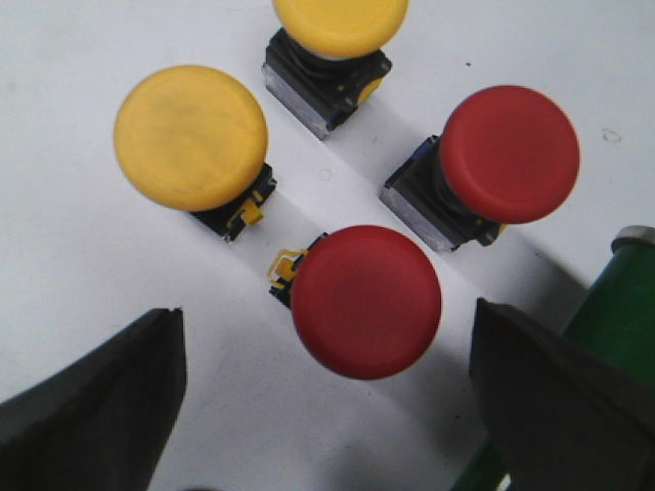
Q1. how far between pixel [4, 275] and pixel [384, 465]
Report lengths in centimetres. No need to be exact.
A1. 16 centimetres

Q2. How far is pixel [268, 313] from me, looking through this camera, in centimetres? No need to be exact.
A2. 20 centimetres

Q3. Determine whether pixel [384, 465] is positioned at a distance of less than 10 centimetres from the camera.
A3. no

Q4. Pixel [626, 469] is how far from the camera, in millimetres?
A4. 67 millimetres

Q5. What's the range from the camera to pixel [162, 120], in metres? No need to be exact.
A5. 0.13 metres

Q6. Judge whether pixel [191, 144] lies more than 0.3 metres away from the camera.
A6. no

